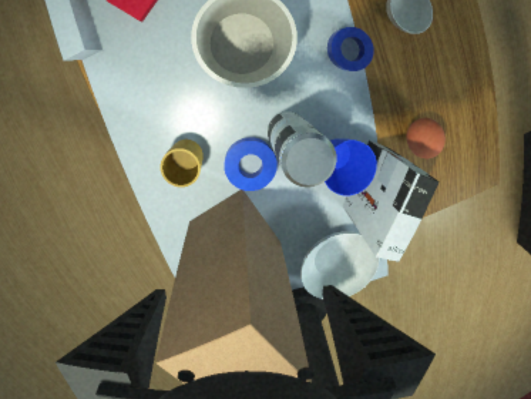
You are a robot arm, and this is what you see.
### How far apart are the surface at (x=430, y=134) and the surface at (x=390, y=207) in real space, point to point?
around 125 mm

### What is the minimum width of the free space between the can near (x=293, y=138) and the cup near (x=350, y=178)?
around 14 mm

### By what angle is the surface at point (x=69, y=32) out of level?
around 1 deg

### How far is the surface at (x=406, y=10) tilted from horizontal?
around 0 deg

